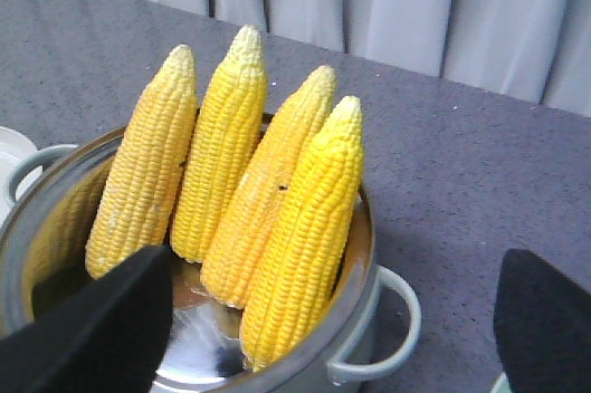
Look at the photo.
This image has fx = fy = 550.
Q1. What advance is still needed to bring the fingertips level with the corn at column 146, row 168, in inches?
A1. 10.2 inches

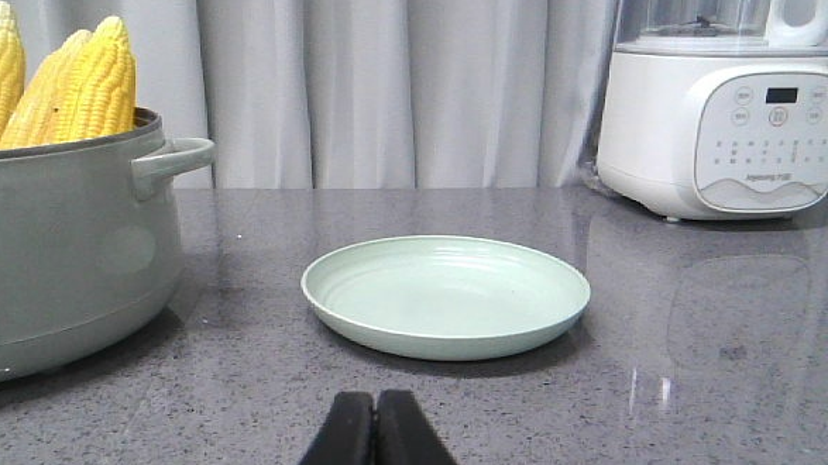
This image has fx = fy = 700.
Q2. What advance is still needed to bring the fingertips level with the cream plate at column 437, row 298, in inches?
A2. 14.6 inches

